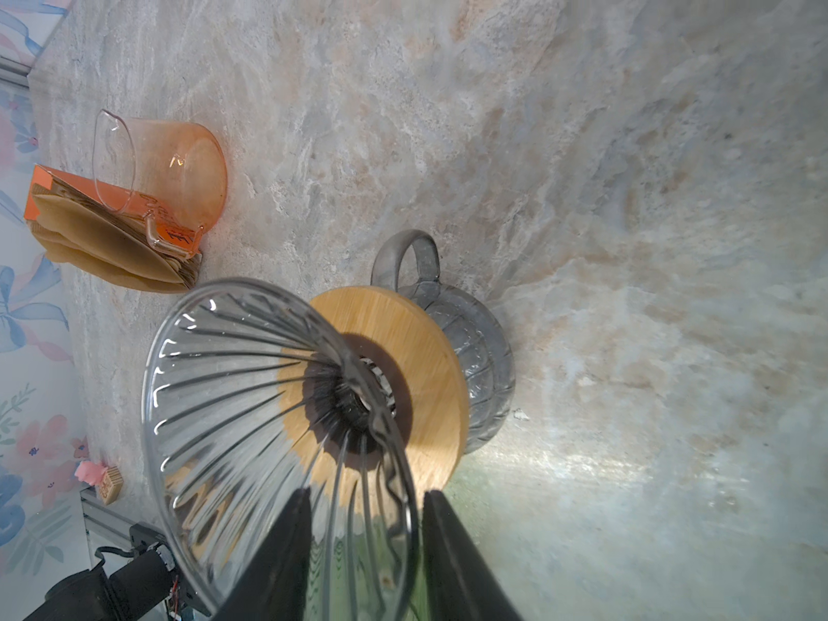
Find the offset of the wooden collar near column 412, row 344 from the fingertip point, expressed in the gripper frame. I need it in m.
0.020 m right, 0.013 m up and 0.058 m forward.
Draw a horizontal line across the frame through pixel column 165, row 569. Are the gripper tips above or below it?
Above.
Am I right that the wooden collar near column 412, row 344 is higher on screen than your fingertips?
Yes.
